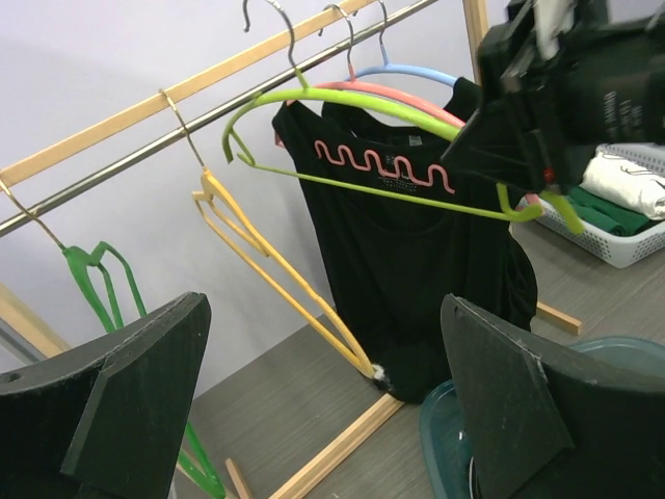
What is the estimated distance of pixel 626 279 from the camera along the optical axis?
73.9 centimetres

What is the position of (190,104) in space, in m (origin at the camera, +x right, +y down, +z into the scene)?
(-0.234, -0.241, 0.665)

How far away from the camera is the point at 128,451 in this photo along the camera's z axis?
0.089 m

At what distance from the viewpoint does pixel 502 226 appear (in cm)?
42.0

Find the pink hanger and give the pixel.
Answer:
(399, 160)

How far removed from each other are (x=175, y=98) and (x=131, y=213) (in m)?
0.403

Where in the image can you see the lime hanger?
(353, 99)

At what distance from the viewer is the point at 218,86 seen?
673mm

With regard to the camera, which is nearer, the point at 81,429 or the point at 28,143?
the point at 81,429

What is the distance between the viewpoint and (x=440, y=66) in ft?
2.769

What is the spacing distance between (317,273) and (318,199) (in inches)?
12.14

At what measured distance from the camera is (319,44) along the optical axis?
405 millimetres

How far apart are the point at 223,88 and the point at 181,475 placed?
0.694m

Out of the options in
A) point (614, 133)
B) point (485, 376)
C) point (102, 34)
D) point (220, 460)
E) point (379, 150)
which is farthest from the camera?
point (220, 460)

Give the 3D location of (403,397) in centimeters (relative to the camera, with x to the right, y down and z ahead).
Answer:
(11.5, 23.9, 66.6)

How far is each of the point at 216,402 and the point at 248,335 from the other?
15.2cm

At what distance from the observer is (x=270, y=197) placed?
2.587 feet

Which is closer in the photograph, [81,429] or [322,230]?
[81,429]

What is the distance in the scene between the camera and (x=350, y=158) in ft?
1.764
